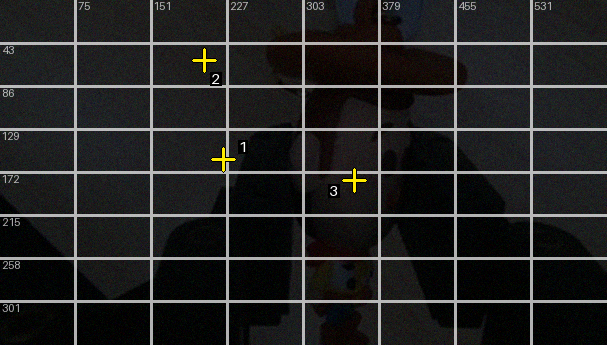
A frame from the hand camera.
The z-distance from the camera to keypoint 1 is 31.4 cm.
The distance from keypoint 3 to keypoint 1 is 23.6 cm.
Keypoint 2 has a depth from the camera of 31.0 cm.
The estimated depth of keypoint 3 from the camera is 8.7 cm.
